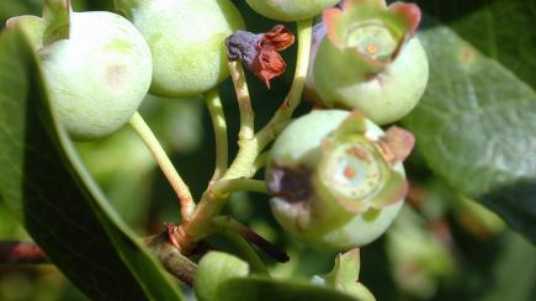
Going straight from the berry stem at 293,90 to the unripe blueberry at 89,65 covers two centimetres.
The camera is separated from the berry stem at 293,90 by thirteen centimetres.
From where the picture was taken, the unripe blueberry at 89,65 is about thirteen centimetres away.
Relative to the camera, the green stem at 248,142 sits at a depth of thirteen centimetres.
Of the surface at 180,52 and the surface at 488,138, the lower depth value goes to the surface at 180,52.
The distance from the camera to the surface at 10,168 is thirteen centimetres.
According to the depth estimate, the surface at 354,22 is thirteen centimetres from the camera.
